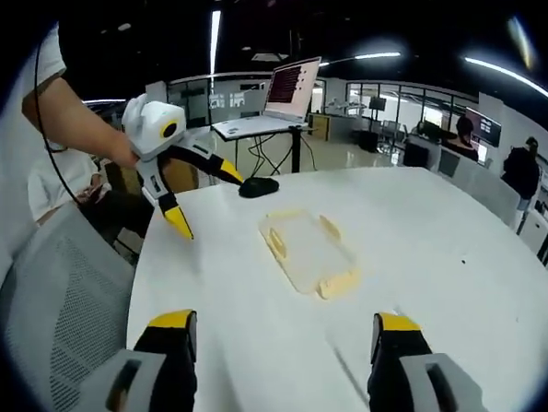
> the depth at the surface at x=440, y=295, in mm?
Around 191 millimeters.
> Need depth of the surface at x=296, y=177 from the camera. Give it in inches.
Around 22.4 inches.
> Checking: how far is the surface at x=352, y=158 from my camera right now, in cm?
Around 363.1 centimeters.
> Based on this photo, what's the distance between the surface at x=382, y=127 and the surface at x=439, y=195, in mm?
Around 4908 millimeters.
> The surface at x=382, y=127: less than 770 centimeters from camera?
Yes.
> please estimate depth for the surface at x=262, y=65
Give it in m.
Around 4.602 meters.
